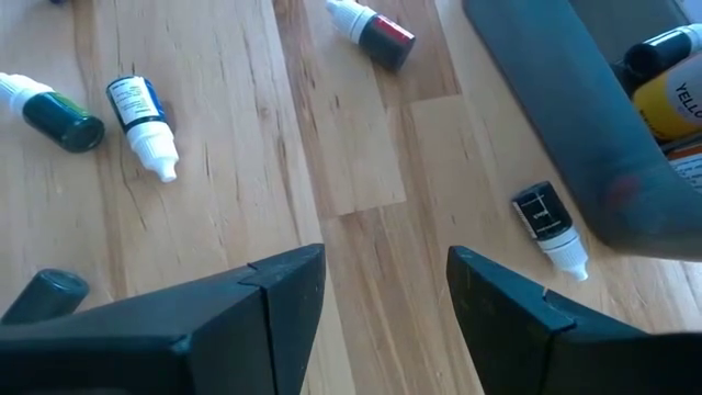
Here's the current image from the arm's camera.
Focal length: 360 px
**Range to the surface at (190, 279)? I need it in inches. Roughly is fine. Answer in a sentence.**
From the lens, the surface at (190, 279) is about 6 inches away.

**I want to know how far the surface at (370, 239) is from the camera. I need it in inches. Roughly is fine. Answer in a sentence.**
The surface at (370, 239) lies at roughly 7 inches from the camera.

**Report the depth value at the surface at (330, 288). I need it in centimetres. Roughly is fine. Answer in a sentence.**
The camera sees the surface at (330, 288) at a depth of 16 centimetres.

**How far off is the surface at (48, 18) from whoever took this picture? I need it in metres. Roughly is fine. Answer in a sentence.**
The surface at (48, 18) lies at roughly 0.17 metres from the camera.

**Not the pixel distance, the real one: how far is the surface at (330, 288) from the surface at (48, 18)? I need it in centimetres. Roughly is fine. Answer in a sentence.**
A string stretched from the surface at (330, 288) to the surface at (48, 18) would measure 19 centimetres.

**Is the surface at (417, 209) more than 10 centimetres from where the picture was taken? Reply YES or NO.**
YES.

